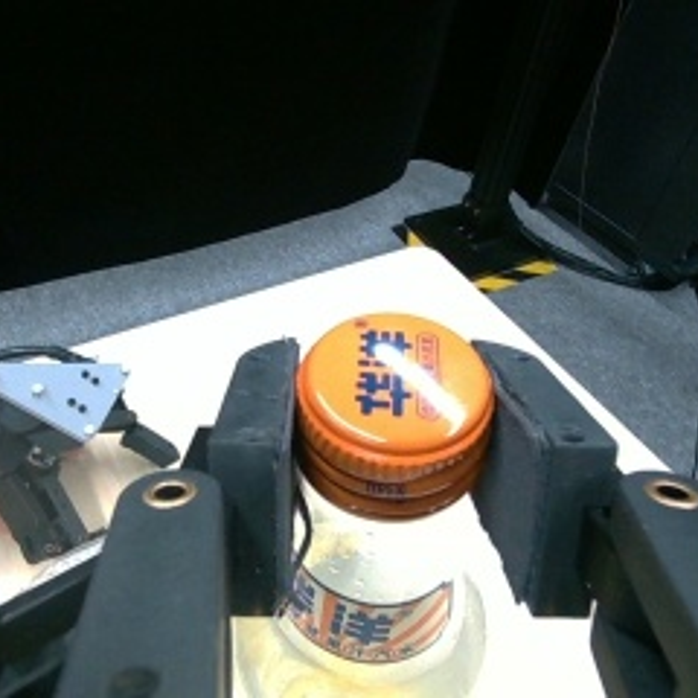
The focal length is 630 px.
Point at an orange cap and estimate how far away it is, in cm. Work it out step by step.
Position in the image: (394, 379)
Edges: (301, 415), (490, 415)
Span in pixels = 490 - 301 = 189 px
Actual span ≈ 2.5 cm
Depth = focal length * actual span / span in pixels = 630 * 2.5 / 189 = 8.3 cm
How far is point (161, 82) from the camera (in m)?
1.174
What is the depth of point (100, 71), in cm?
111.1
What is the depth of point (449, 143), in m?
1.779
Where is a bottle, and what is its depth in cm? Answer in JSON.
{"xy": [394, 591], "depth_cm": 9.3}
